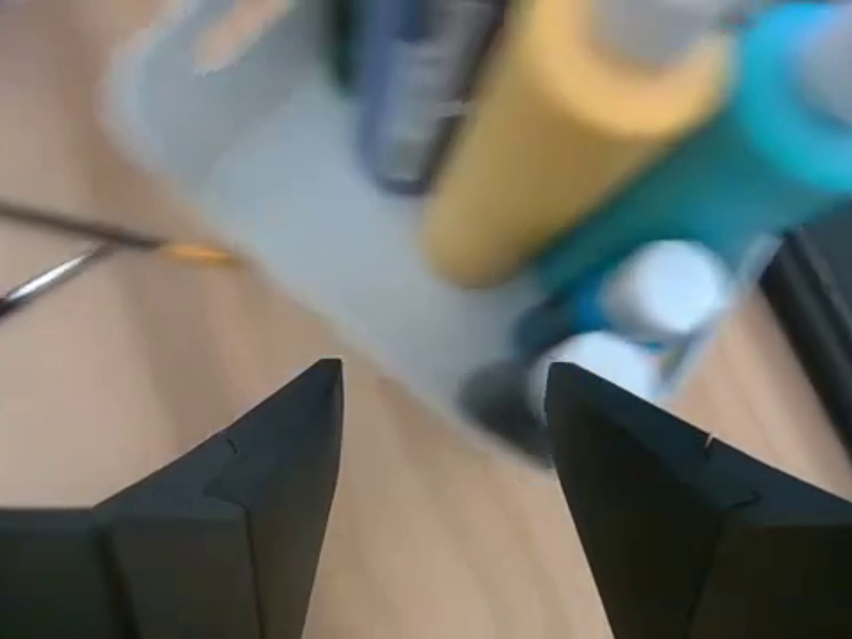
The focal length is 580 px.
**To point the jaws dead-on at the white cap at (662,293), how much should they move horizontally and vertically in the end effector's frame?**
Roughly 6.2 cm right and 0.7 cm up.

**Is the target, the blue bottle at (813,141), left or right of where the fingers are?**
For the blue bottle at (813,141), it's right.

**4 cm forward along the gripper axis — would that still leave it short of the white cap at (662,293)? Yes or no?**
Yes

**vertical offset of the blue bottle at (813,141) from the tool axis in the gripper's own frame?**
4.8 cm up relative to the gripper axis.

